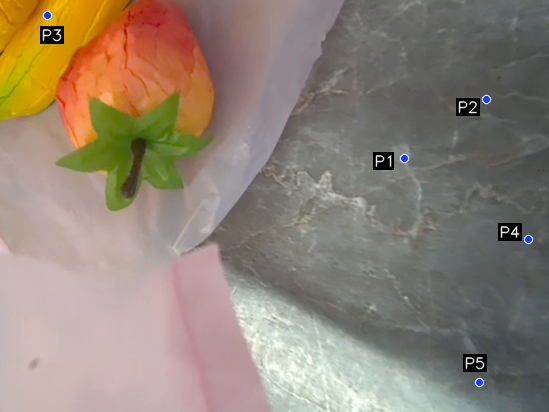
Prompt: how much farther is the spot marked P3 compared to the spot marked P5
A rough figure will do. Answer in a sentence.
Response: The extra depth of the spot marked P3 over the spot marked P5 is 36 mm.

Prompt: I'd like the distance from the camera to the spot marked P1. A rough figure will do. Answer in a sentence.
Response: From where the picture was taken, the spot marked P1 is about 158 mm away.

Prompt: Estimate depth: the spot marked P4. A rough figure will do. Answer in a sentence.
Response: In camera coordinates, the spot marked P4 has a depth of 143 mm.

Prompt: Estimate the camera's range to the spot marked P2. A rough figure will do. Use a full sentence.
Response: The distance from the camera to the spot marked P2 comes out to 149 mm.

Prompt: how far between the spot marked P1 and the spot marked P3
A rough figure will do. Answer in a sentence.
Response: The 3D distance between the spot marked P1 and the spot marked P3 comes to 145 mm.

